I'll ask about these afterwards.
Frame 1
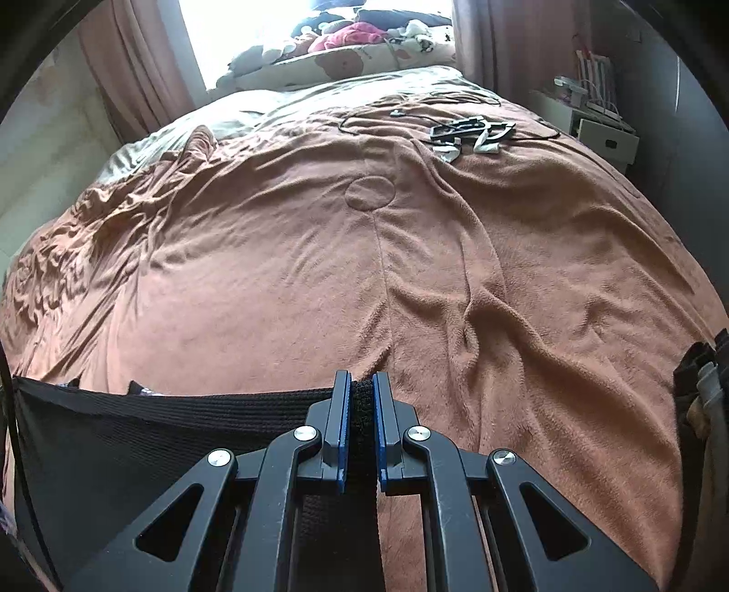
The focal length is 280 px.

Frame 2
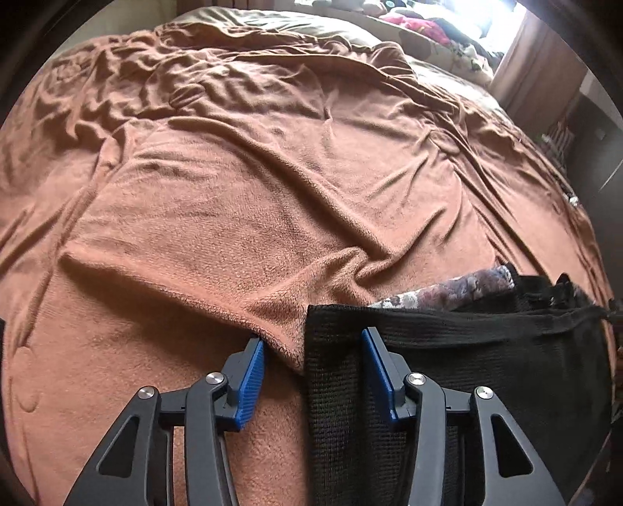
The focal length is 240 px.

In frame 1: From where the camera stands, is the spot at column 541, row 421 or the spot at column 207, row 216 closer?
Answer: the spot at column 541, row 421
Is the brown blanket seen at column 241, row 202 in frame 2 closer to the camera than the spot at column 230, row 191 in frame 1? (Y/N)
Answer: Y
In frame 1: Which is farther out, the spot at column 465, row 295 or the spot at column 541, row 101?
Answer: the spot at column 541, row 101
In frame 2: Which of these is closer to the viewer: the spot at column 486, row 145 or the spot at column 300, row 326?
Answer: the spot at column 300, row 326
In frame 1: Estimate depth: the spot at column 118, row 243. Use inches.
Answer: 16.2 inches
